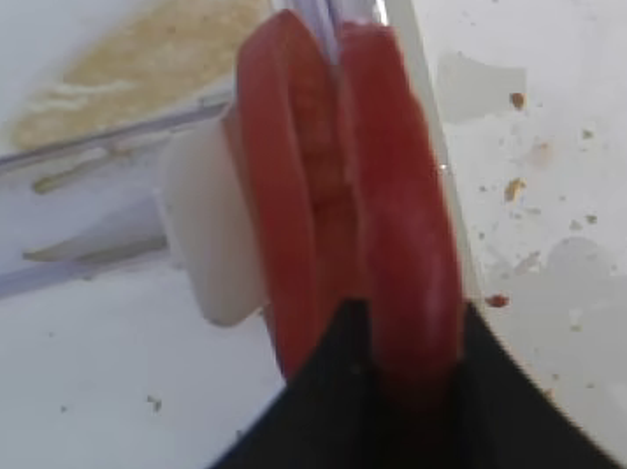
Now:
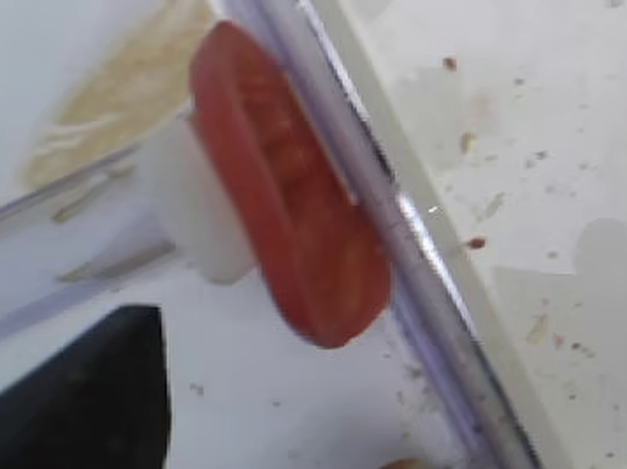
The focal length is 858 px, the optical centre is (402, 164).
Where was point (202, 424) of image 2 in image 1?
[159, 441]
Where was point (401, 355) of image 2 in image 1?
hidden
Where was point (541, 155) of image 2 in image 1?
[591, 219]
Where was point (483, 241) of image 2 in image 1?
[506, 300]
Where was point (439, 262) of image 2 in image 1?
hidden
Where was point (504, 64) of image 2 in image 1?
[577, 112]
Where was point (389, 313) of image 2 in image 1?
hidden
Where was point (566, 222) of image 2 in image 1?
[604, 296]
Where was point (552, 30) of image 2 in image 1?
out of view
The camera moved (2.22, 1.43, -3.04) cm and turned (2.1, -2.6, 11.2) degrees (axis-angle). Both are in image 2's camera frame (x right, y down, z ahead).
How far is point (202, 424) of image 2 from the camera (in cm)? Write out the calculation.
Match in image 1: (159, 441)
Lens distortion: small
With the camera's turn undone = (159, 441) rotated by (-2.1, 2.6, -11.2) degrees = (259, 511)
Shift in y = 511 - 424 = 87 px
Pixels from centre = 511 - 164 = 347 px
Depth = (focal length * move down - pixels from centre * move ahead) / shift = (858 * 1.43 - 347 * (-3.04)) / 87 = (1226.94 - (-1054.88)) / 87 = 2281.82 / 87 = 26.2 cm
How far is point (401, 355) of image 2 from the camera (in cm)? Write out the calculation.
Match in image 1: hidden, so can't triangulate
Depth ~ 26.3 cm
